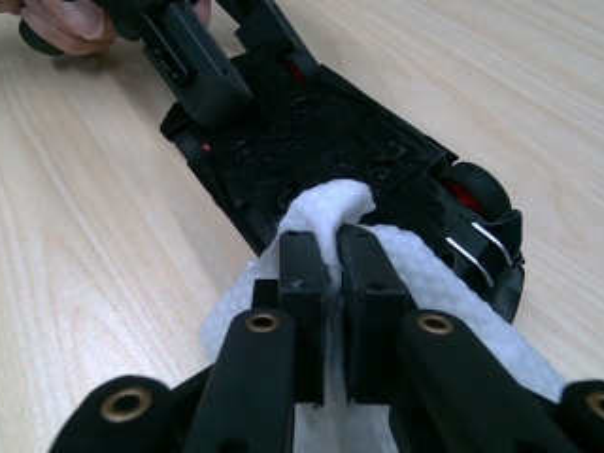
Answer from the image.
Can you tell how far the black toy car is from the camera in centimeters? Answer in a sentence.

That's 14.1 cm.

Measure longest side of the wheel. I need it in centimeters. Tell me briefly.

Somewhere around 1.8 cm.

